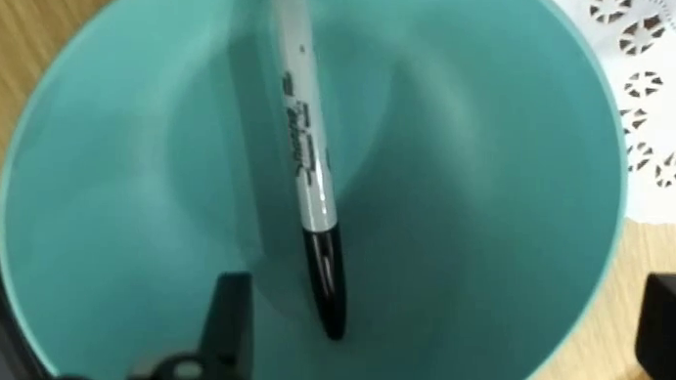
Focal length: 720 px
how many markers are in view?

There is one marker.

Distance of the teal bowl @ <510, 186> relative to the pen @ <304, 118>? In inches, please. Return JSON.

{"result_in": 2.7}

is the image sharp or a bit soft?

It's a bit soft, with the printed lettering looking blurry.

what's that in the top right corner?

a white lacy doily

